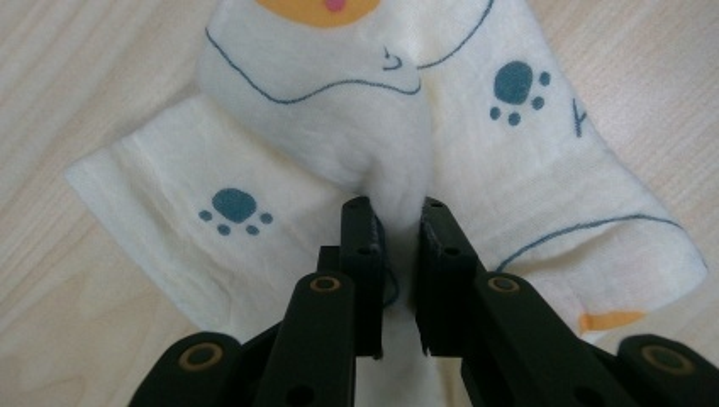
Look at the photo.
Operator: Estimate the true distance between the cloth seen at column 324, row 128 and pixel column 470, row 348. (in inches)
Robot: 2.3
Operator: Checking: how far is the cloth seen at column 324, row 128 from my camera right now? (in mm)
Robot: 89
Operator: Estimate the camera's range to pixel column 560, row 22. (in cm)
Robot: 10.4
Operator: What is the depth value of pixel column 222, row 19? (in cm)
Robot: 8.7
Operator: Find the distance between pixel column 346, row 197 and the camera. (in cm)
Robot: 9.4
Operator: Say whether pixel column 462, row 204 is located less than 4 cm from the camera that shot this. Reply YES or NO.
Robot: NO
